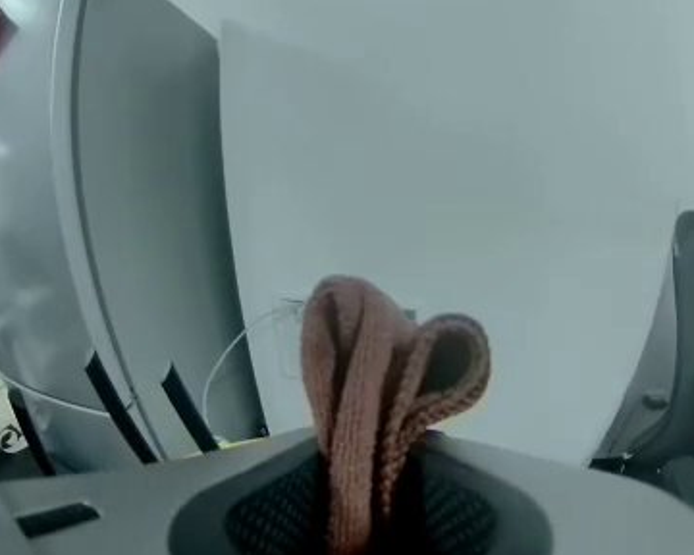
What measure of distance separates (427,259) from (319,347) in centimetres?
45.5

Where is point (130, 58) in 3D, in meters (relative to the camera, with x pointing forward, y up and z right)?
(0.395, 0.404, -0.408)

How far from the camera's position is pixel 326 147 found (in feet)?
1.641

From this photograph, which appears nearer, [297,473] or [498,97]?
[297,473]

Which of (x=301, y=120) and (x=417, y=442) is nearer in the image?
(x=417, y=442)

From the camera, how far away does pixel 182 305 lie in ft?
2.120

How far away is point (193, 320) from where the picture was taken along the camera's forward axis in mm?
690

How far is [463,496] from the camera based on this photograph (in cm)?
5.8

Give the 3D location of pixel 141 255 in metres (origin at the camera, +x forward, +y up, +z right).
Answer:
(0.507, 0.044, -0.402)

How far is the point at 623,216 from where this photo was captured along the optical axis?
1.249 ft

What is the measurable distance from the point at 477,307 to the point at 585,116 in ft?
1.278

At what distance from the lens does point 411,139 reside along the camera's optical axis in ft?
1.496

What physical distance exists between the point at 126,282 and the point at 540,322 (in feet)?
2.543

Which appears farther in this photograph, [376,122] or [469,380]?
[376,122]

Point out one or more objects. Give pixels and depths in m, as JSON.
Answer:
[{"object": "cloth", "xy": [373, 372], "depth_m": 0.080}]

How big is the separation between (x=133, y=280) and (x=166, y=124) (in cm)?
34.5

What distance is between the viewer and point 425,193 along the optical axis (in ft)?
1.567

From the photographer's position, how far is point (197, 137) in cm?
67.3
